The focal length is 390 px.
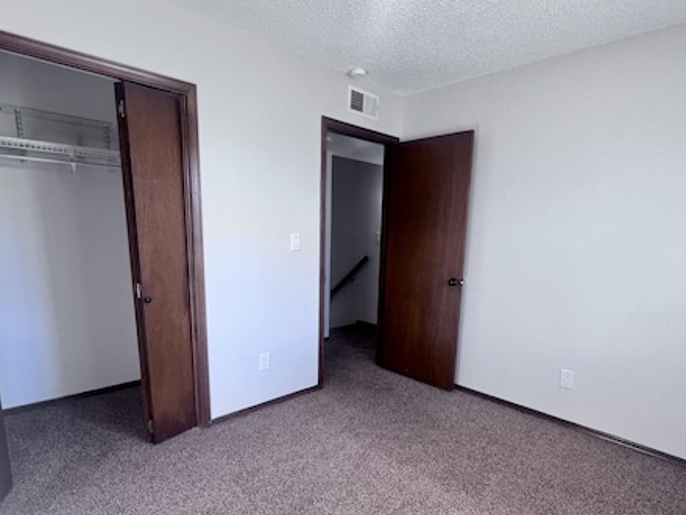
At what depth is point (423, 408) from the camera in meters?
2.84

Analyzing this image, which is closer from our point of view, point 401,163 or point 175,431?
point 175,431

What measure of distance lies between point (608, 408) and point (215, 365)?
101 inches

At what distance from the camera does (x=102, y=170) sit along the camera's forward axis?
302cm

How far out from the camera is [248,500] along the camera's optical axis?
1.80 meters

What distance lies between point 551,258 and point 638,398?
3.33ft

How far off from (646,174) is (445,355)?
180 cm

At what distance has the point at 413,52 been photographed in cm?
272

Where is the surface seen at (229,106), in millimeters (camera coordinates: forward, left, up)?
(2545, 682, 890)

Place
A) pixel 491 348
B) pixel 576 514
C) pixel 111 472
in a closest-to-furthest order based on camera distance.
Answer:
pixel 576 514, pixel 111 472, pixel 491 348

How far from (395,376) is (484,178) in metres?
1.83

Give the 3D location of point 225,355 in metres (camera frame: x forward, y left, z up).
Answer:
(2.58, 0.78, -0.66)

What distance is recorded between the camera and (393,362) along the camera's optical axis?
359cm

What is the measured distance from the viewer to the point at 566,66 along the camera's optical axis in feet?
8.70

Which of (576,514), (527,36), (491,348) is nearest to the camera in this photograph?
(576,514)

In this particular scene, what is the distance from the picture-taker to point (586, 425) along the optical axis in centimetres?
249

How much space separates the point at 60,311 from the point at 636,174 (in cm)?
391

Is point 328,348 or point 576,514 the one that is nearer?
point 576,514

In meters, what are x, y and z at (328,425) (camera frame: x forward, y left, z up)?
(2.56, 0.10, -1.15)

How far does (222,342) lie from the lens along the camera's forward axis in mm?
2562

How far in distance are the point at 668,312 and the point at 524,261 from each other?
34.7 inches

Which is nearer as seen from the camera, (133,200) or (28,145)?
(133,200)

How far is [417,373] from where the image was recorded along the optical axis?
339 centimetres
